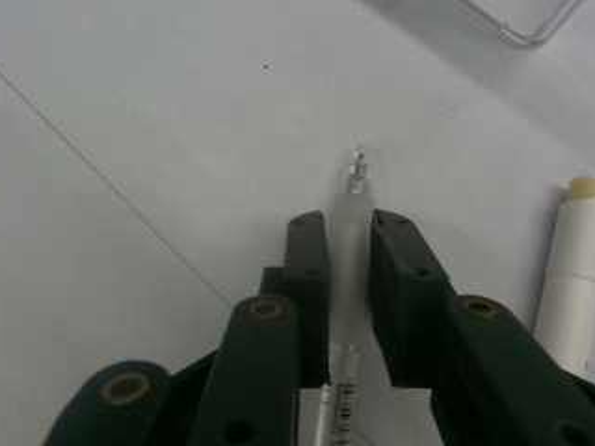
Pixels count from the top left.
i need the depth for the thin frosted pen located at (357, 199)
Give it in cm.
10.0 centimetres
How far is the spot at pixel (383, 97) from me, looking through this camera? Give it in cm.
12.3 centimetres
please estimate depth for the spot at pixel (434, 119)
Give it in cm.
12.1 centimetres
How far away does the spot at pixel (560, 43) sit from the point where this was shot? Give it in cm.
12.4 centimetres
distance camera the spot at pixel (484, 227)
Give it in cm.
11.3 centimetres
Need depth of the spot at pixel (562, 262) from the camera. Give it in cm.
10.1 centimetres
